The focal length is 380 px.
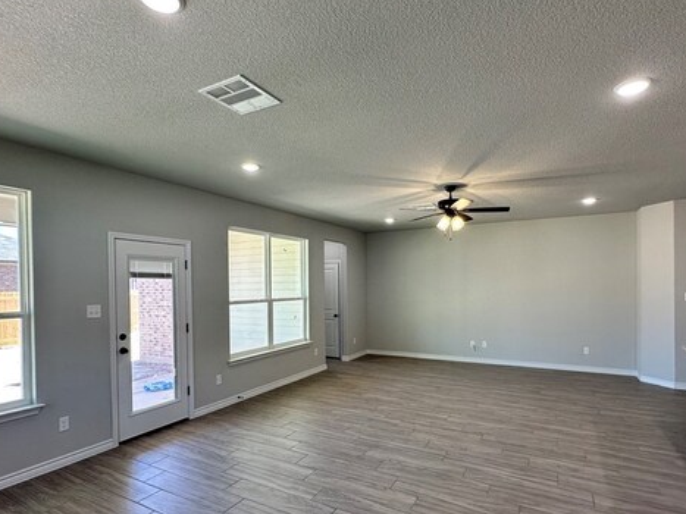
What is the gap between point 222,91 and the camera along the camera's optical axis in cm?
236

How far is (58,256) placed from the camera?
335cm

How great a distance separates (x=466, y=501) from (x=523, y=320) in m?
4.92

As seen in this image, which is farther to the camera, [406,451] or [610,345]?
[610,345]

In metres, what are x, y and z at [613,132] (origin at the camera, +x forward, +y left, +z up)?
(2.89, -2.02, 0.91)

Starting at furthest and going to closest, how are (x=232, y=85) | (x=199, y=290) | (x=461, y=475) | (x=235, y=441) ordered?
(x=199, y=290) → (x=235, y=441) → (x=461, y=475) → (x=232, y=85)

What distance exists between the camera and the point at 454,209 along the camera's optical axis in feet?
14.2

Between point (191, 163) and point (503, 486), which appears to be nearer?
point (503, 486)

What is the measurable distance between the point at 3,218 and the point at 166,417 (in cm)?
239

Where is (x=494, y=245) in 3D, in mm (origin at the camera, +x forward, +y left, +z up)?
(7091, -2831, 171)

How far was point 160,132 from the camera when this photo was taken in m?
2.99

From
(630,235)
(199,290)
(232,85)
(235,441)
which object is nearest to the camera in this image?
(232,85)

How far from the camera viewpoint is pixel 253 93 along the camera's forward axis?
236cm

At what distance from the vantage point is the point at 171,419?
414cm

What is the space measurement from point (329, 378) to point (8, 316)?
4275 mm

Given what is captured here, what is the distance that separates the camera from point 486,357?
7072mm

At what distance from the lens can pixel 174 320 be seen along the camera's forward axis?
4326 millimetres

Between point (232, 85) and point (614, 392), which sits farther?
point (614, 392)

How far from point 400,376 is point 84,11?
5.77 m

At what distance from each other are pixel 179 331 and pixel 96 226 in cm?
139

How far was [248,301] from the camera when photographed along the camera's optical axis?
5.45 m

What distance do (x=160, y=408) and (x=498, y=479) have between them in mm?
3408

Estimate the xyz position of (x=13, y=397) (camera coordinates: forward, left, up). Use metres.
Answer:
(3.05, 2.61, -1.13)
